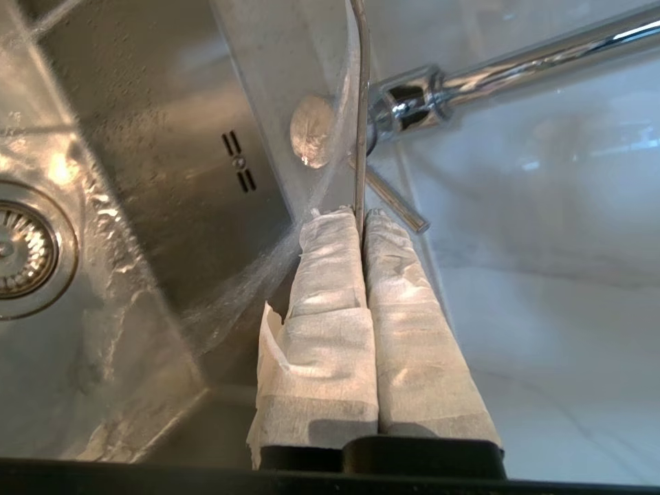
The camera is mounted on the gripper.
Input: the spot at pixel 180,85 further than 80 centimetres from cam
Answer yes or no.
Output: No.
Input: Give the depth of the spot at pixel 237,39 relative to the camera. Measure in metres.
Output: 0.31 metres.
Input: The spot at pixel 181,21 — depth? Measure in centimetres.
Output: 33 centimetres.
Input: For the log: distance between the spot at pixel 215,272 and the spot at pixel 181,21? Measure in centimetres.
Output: 22 centimetres.
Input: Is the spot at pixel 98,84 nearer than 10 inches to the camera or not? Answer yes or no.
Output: No.
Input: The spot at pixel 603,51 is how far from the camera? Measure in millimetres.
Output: 255 millimetres.
